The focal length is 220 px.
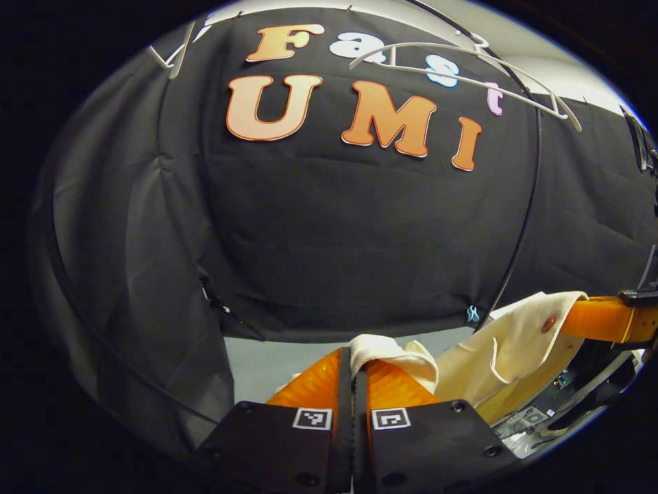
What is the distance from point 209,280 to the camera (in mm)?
795

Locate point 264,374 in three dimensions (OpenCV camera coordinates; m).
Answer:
(-0.301, 0.625, 0.776)

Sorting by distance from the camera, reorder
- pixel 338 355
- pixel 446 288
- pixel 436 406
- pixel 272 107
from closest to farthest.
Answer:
pixel 436 406 → pixel 338 355 → pixel 272 107 → pixel 446 288

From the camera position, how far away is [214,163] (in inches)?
23.71

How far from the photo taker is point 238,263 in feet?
2.602

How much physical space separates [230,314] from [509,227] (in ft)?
4.710

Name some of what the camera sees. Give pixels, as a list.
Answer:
- cream garment (518, 343)

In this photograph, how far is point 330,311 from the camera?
35.17 inches

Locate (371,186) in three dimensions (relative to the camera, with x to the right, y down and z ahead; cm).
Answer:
(13.4, -22.2, 66.8)

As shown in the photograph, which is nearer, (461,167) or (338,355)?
(338,355)

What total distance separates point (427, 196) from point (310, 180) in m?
0.411

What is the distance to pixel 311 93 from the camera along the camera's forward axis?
1.757 ft

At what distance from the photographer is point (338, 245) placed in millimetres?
744

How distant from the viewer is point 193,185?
0.633 m

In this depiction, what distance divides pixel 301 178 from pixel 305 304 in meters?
0.559

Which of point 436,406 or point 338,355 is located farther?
point 338,355

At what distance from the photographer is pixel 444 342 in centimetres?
92.0

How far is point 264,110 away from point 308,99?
0.473 ft
